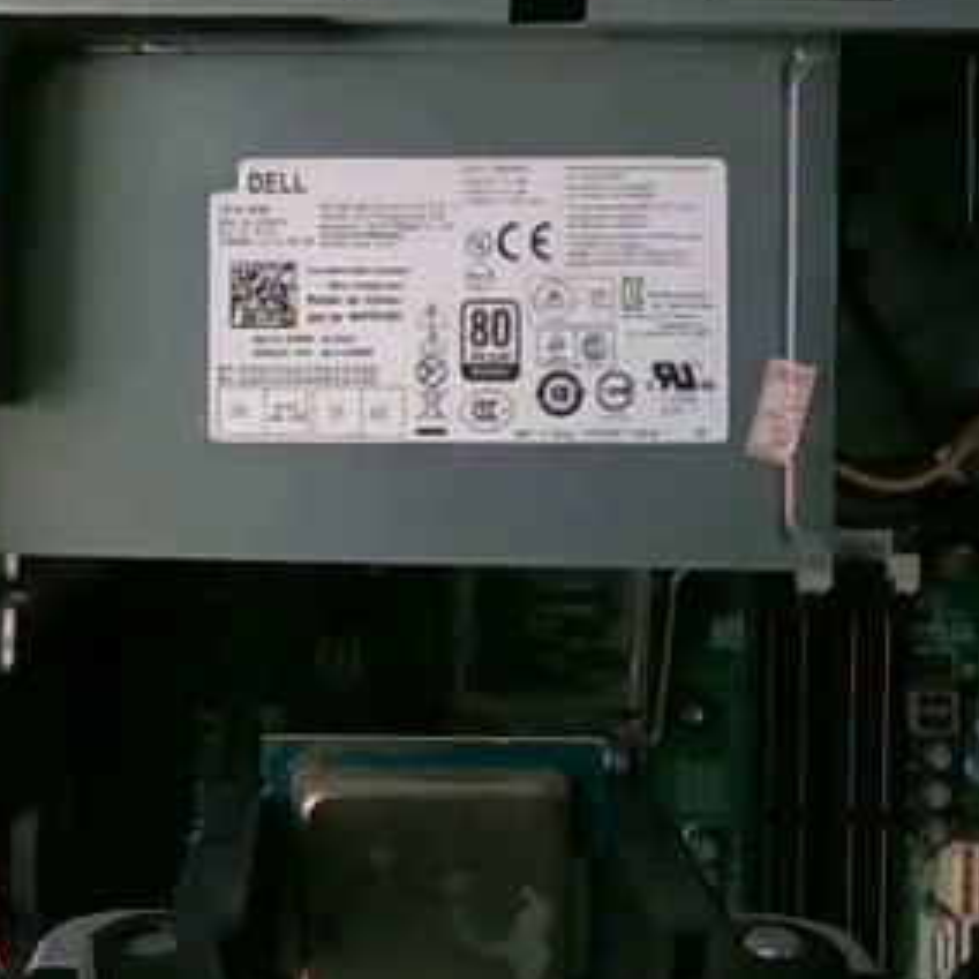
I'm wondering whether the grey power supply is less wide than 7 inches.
Yes
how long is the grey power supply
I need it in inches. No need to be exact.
5
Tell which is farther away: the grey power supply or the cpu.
grey power supply
